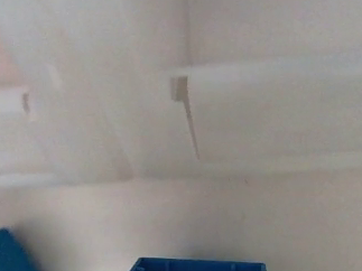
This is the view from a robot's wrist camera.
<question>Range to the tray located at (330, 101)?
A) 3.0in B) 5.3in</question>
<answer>A) 3.0in</answer>
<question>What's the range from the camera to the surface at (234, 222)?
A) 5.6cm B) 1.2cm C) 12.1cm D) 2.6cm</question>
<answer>C) 12.1cm</answer>
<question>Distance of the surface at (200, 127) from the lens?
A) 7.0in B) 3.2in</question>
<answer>B) 3.2in</answer>
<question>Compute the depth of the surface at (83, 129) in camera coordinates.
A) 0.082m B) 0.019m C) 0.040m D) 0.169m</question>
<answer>A) 0.082m</answer>
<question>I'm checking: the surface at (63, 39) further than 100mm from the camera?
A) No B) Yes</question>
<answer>A) No</answer>
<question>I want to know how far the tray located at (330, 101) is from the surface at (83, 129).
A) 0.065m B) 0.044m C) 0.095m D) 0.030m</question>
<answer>B) 0.044m</answer>
